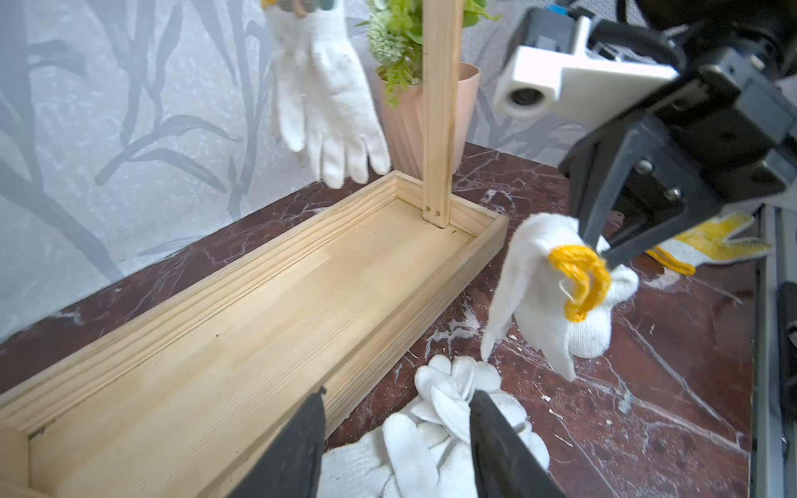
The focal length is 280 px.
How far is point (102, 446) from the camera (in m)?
0.268
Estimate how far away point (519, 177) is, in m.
0.600
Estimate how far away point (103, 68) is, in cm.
37.3
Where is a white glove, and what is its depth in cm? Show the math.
Position in the image: (325, 120)
Edges: (272, 108), (366, 80)
Size in pixels = √((366 − 272)² + (108 − 80)²) = 98 px
True size ≈ 9.0 cm
Depth = focal length × true size / size in pixels = 280 × 9.0 / 98 = 25.7 cm
